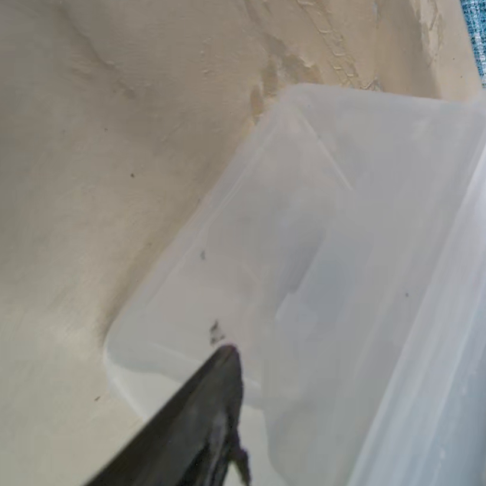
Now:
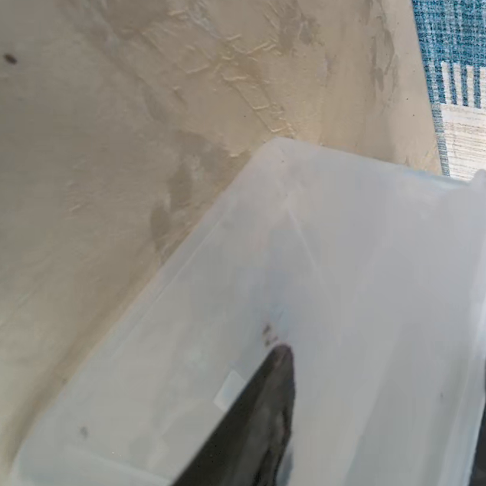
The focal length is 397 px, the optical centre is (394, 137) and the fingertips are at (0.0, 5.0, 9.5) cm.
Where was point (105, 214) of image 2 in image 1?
[222, 83]
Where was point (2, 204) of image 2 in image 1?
[165, 54]
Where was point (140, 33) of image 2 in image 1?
out of view
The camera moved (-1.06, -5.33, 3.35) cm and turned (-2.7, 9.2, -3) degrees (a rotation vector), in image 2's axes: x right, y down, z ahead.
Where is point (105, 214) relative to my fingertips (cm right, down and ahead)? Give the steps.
Same point in image 1: (222, 83)
Lens distortion: small
Corrected for the turn = (222, 83) rotated by (2.7, -9.2, 3) degrees = (142, 46)
Disparity in y = 46 - 214 = -168 px
Pixels from centre = 46 - 137 = -91 px
Depth = (focal length * move down - pixels from centre * move ahead) / disparity = (397 * (-5.33) - (-91) * 3.35) / (-168) = (-2116.01 - (-304.85)) / (-168) = -1811.16 / (-168) = 10.8 cm
Right of the camera = (x - centre x) * depth / focal length = (105 - 394) * 10.8 / 397 = -7.9 cm
Down from the camera = (y - centre y) * depth / focal length = (214 - 137) * 10.8 / 397 = 2.1 cm
Offset = (right, down, depth) - fingertips = (-7.9, 2.1, 10.8) - (0.0, 5.0, 9.5) = (-7.9, -2.9, 1.3) cm
Between the fingers? no
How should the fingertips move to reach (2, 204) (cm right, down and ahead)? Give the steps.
Same point in image 1: (165, 54)
Lens distortion: small
Corrected for the turn = (165, 54) rotated by (2.7, -9.2, 3) degrees = (73, 8)
Disparity in y = 8 - 204 = -196 px
Pixels from centre = 8 - 137 = -129 px
Depth = (focal length * move down - pixels from centre * move ahead) / disparity = (397 * (-5.33) - (-129) * 3.35) / (-196) = (-2116.01 - (-432.15)) / (-196) = -1683.86 / (-196) = 8.6 cm
Right of the camera = (x - centre x) * depth / focal length = (2 - 394) * 8.6 / 397 = -8.5 cm
Down from the camera = (y - centre y) * depth / focal length = (204 - 137) * 8.6 / 397 = 1.5 cm
Offset = (right, down, depth) - fingertips = (-8.5, 1.5, 8.6) - (0.0, 5.0, 9.5) = (-8.5, -3.5, -0.9) cm
Between the fingers? no
